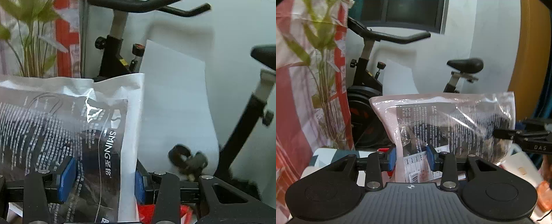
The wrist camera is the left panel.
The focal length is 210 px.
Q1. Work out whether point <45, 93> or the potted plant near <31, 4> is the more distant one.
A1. The potted plant near <31, 4> is deeper.

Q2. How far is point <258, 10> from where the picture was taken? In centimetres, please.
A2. Approximately 75.2 centimetres.

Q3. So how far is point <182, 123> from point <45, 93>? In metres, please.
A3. They're about 0.702 metres apart.

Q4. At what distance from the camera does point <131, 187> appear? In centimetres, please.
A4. Point <131, 187> sits about 12.5 centimetres away.

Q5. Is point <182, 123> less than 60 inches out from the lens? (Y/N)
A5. Y

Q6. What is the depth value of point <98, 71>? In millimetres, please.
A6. About 947 millimetres from the camera.

